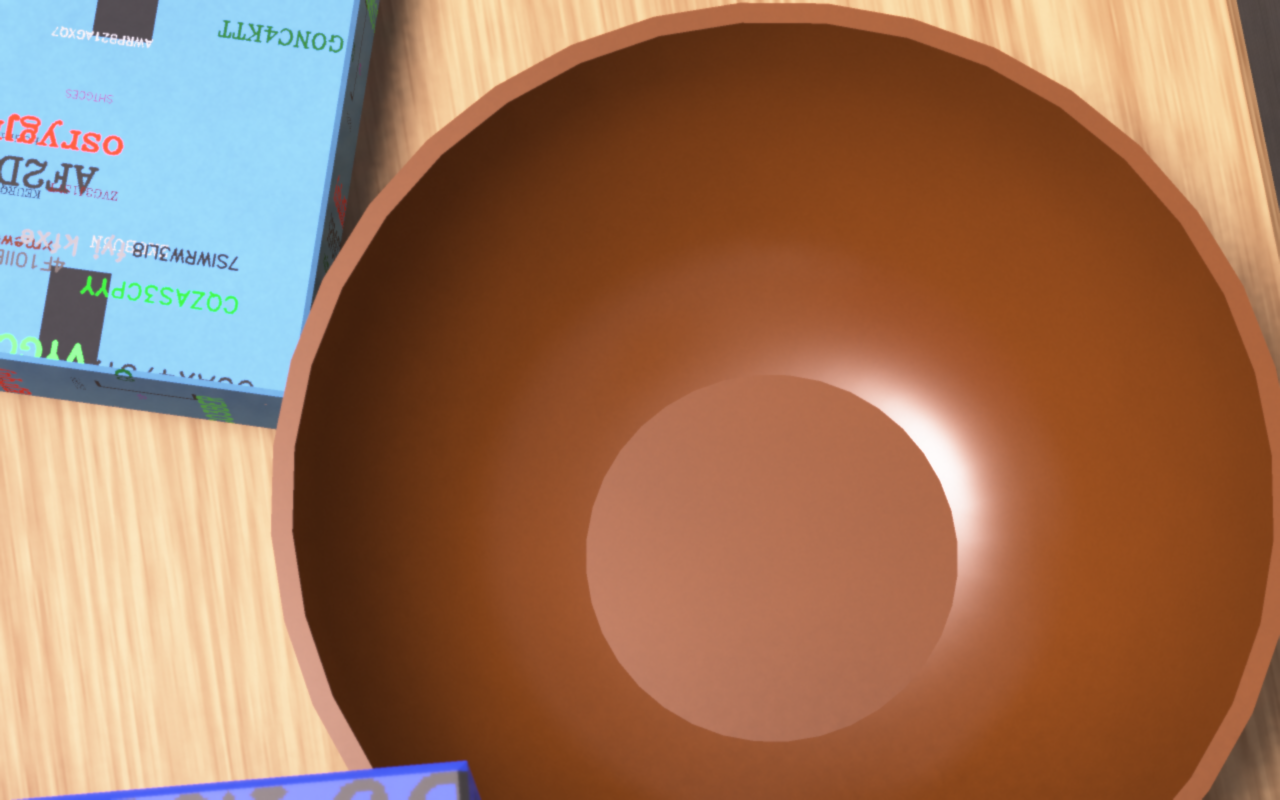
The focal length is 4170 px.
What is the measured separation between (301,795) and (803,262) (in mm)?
303

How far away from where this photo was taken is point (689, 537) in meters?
0.636

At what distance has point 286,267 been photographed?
0.620 m

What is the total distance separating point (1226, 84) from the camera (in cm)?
65.4

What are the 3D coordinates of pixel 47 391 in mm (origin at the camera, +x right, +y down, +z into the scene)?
(-91, -1, 638)

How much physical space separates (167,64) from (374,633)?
93mm

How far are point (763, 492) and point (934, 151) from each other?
6.0cm

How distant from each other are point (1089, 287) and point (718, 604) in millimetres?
74

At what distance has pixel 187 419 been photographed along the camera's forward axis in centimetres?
64.4

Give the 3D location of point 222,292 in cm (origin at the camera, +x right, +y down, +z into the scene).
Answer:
(-6.2, -1.6, 61.9)

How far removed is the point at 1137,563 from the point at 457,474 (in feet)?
0.336

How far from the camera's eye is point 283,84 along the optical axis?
0.625 metres

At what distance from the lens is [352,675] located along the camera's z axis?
0.593m

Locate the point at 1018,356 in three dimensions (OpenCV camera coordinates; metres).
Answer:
(0.057, -0.007, 0.632)

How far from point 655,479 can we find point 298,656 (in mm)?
81

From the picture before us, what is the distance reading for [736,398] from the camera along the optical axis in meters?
0.640

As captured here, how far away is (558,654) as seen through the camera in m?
0.631

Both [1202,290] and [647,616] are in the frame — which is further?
[647,616]

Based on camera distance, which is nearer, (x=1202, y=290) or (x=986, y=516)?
(x=1202, y=290)

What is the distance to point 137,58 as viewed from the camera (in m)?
0.626
